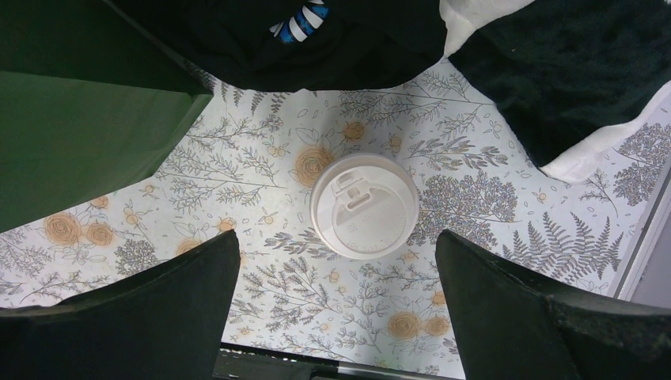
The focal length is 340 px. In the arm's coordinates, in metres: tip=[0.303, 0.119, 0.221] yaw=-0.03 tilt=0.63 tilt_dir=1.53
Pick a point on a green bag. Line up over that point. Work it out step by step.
Green bag: pixel (104, 103)
Where the gripper would land: (337, 181)
Error right in the picture ~ -0.126 m
Error up in the picture ~ 0.057 m
Picture right, in the arm's axes = (cos(yaw), sin(yaw)) = (cos(-0.03), sin(-0.03)) = (1.000, -0.030)
Picture up, in the arm's axes = (-sin(yaw), cos(yaw)) = (0.030, 1.000)
Move = error right * picture right + error up * picture up = -0.126 * (1.000, -0.030) + 0.057 * (0.030, 1.000) = (-0.124, 0.061) m
Target = tip + move = (0.303, 0.119) + (-0.124, 0.061) = (0.179, 0.180) m
Length of the move = sqrt((-0.124)**2 + 0.061**2) = 0.138 m
Lined up already (within 0.02 m)? 0.138 >= 0.02, so no
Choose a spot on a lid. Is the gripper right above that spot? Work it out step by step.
Lid: pixel (364, 201)
Where the gripper would land: (337, 181)
Error right in the picture ~ 0.022 m
Error up in the picture ~ -0.017 m
Picture right, in the arm's axes = (cos(yaw), sin(yaw)) = (cos(-0.03), sin(-0.03)) = (1.000, -0.030)
Picture up, in the arm's axes = (-sin(yaw), cos(yaw)) = (0.030, 1.000)
Move = error right * picture right + error up * picture up = 0.022 * (1.000, -0.030) + (-0.017) * (0.030, 1.000) = (0.021, -0.018) m
Target = tip + move = (0.303, 0.119) + (0.021, -0.018) = (0.324, 0.101) m
Length of the move = sqrt(0.021**2 + (-0.018)**2) = 0.028 m
Lined up (within 0.02 m)? 0.028 >= 0.02, so no
